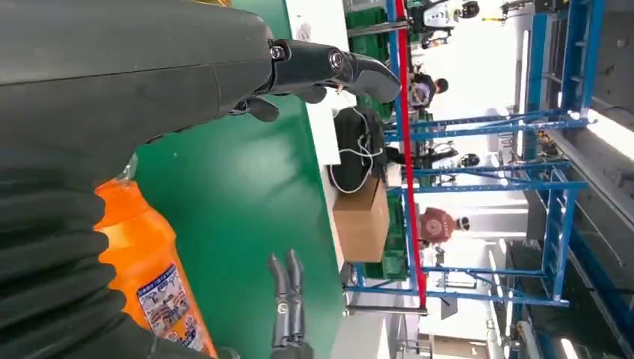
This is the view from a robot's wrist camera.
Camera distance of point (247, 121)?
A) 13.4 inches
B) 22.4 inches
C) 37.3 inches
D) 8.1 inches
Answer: B)
